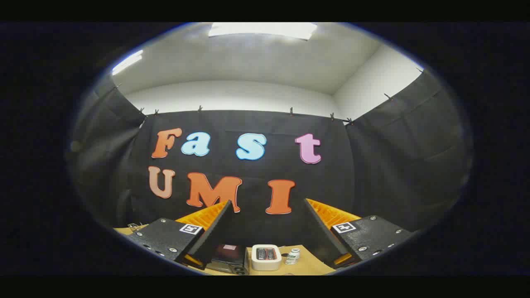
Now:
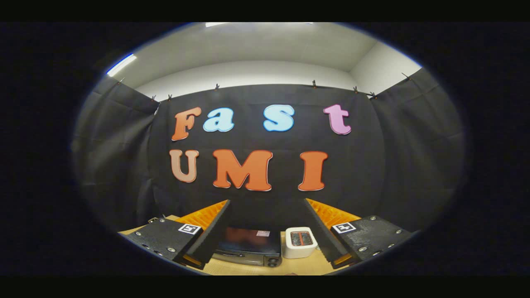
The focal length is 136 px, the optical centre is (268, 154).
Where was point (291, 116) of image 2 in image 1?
[263, 145]
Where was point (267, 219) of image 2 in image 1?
[234, 236]
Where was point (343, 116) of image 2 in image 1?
[314, 146]
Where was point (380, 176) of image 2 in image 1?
[351, 201]
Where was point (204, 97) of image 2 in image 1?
[187, 117]
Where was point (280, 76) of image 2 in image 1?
[262, 101]
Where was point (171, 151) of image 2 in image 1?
[150, 167]
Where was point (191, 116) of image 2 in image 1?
[172, 136]
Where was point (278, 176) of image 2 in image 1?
[246, 201]
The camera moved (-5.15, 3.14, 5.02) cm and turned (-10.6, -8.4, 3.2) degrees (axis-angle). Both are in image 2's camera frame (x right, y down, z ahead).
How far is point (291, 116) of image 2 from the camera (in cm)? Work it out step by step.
Match in image 1: (263, 145)
Lens distortion: too large to triangulate
Depth ~ 70.1 cm
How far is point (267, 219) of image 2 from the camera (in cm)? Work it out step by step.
Match in image 1: (234, 236)
Lens distortion: too large to triangulate
Depth ~ 68.2 cm
